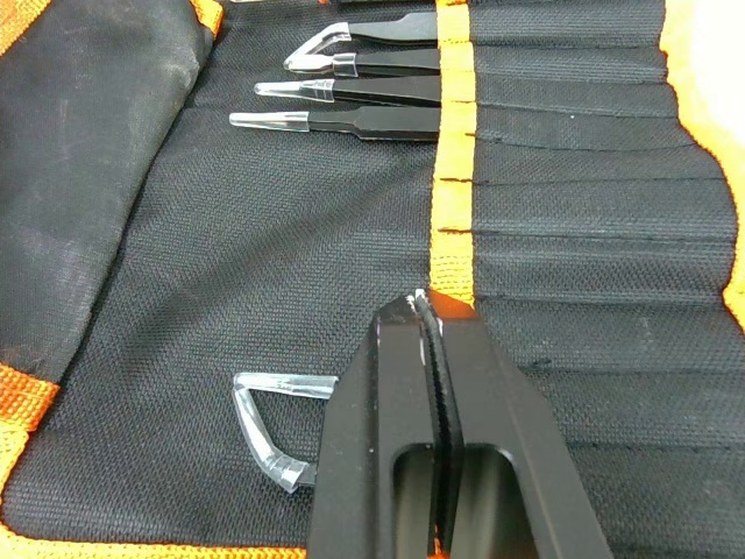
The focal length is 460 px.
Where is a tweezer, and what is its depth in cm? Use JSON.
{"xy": [370, 122], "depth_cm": 12.7}
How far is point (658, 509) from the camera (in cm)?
8.1
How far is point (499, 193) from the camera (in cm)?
11.3
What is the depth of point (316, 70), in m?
0.146
